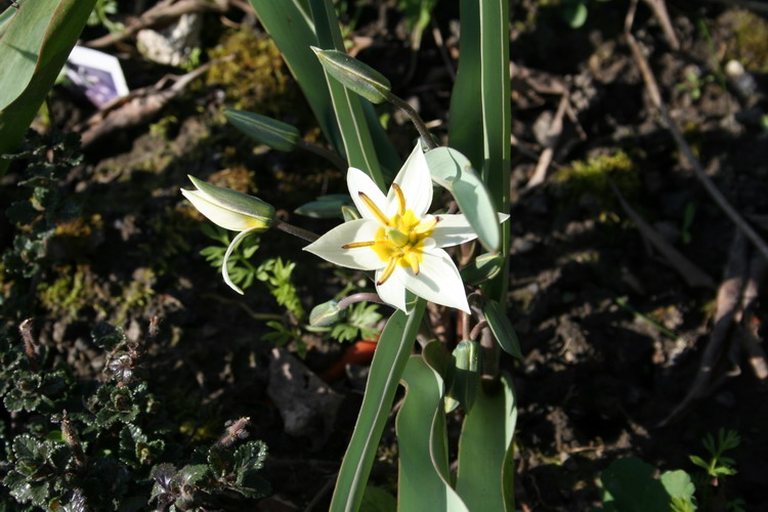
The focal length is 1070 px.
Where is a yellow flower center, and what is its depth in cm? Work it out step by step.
Pixel: (397, 237)
Opposite edges: (393, 183), (399, 265)
Span in the image = √((399 − 393)² + (265 − 183)²) = 82 px
Actual span ≈ 2.1 cm
Distance = focal length × actual span / span in the image = 1070 × 2.1 / 82 = 27.4 cm
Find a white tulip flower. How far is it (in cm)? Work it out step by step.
Pixel: (400, 239)
Opposite edges: (347, 185), (468, 306)
Span in the image = √((468 − 347)² + (306 − 185)²) = 171 px
Actual span ≈ 4.4 cm
Distance = focal length × actual span / span in the image = 1070 × 4.4 / 171 = 27.5 cm
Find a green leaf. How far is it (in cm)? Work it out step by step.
Pixel: (466, 193)
Opposite edges: (437, 147), (498, 249)
Span in the image = √((498 − 437)² + (249 − 147)²) = 119 px
Actual span ≈ 2.8 cm
Distance = focal length × actual span / span in the image = 1070 × 2.8 / 119 = 25.2 cm
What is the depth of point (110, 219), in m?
0.396
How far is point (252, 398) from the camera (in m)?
0.366
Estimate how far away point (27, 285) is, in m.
0.382
